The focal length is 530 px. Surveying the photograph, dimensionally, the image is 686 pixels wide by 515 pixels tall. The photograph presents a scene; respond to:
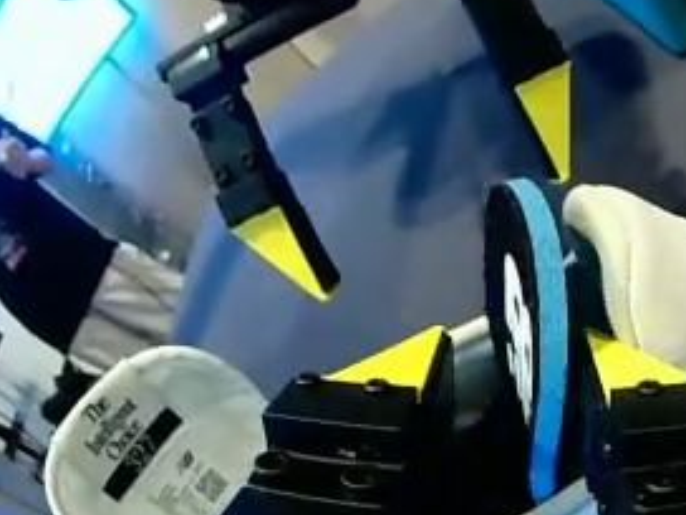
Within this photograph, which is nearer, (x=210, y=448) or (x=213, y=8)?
(x=210, y=448)

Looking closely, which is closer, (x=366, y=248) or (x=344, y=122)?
(x=366, y=248)

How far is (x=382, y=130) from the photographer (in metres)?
0.518

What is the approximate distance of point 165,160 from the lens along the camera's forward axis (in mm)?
2237

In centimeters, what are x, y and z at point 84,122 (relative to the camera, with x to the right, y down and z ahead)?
(-115.3, -48.5, 206.6)

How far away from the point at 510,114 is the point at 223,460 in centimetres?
30.6

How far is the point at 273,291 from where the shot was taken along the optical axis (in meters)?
0.506

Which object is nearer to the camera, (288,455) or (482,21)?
(288,455)

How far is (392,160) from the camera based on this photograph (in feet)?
1.522

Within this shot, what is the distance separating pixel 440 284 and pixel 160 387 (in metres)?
0.207

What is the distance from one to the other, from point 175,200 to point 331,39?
1.049 meters

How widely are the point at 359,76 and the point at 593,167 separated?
46.9 cm

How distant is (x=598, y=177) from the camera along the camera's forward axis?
0.857 ft

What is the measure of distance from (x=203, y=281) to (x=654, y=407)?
0.660 m

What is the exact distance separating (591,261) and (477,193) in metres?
0.243

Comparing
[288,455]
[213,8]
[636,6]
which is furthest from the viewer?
[213,8]

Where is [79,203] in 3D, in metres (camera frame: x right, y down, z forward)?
(-1.280, -0.173, 2.322)

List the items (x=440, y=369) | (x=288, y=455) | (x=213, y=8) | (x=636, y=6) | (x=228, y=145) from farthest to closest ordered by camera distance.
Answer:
(x=213, y=8) → (x=636, y=6) → (x=228, y=145) → (x=440, y=369) → (x=288, y=455)

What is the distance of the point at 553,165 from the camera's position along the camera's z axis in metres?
0.157

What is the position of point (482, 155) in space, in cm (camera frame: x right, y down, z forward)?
(9.8, -7.1, 35.8)

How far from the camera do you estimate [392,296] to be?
356 millimetres

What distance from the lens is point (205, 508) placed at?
0.154 meters

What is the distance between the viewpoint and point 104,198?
7.622 ft
